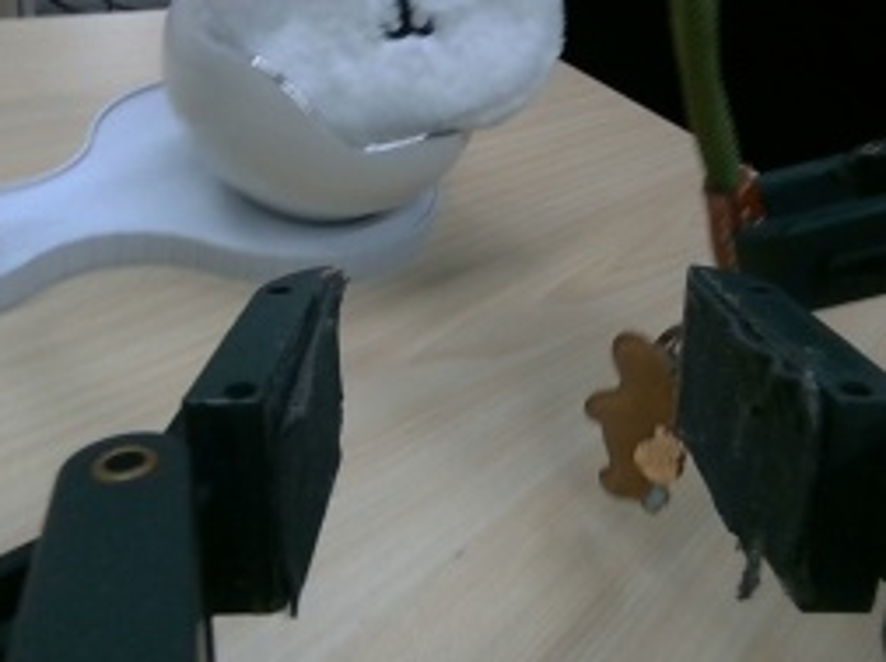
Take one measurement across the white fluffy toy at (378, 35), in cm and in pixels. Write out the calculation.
True size ≈ 15.8 cm
Edge pixels: (166, 35), (562, 35)
Size in the image = 562 − 166 = 396 px
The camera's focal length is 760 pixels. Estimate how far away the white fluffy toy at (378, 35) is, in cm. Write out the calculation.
Distance from the camera = focal length × true size / size in the image = 760 × 15.8 / 396 = 30.3 cm
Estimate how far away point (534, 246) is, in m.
0.39
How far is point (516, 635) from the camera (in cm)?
22.1
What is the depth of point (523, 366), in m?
0.32
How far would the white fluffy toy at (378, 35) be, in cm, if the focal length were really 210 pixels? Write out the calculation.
Distance from the camera = focal length × true size / size in the image = 210 × 15.8 / 396 = 8.4 cm
